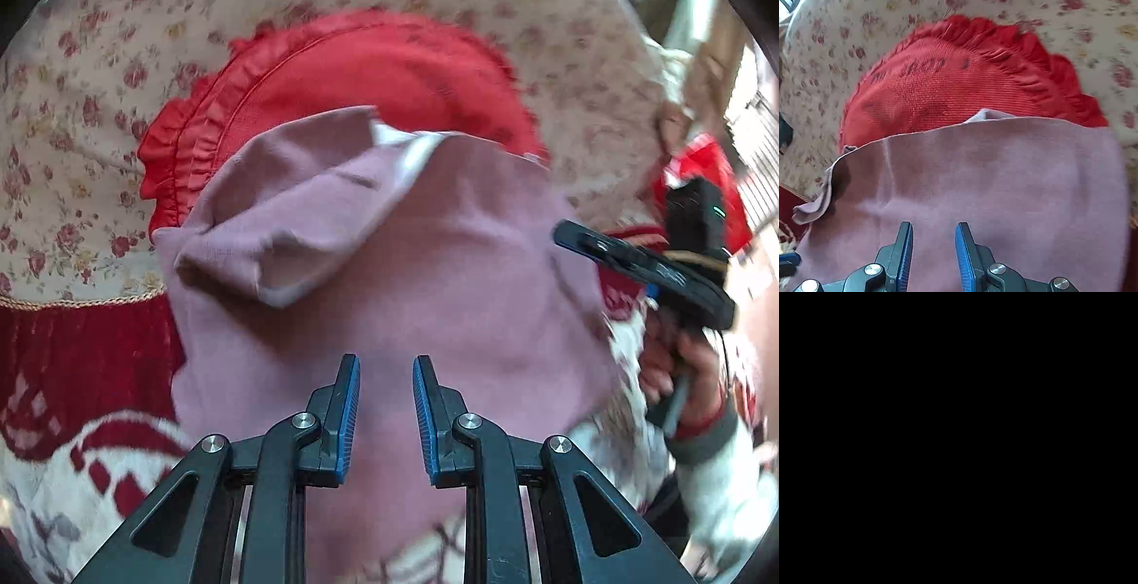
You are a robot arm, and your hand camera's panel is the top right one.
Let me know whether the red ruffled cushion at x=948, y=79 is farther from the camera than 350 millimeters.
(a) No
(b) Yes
a
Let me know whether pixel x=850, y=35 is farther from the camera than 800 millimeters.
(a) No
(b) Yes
a
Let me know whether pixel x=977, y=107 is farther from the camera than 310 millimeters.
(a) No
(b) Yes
a
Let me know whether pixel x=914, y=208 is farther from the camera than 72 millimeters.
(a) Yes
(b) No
a
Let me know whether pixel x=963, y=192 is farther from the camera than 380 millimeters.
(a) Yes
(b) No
b
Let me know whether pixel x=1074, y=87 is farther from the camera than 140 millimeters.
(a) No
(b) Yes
b
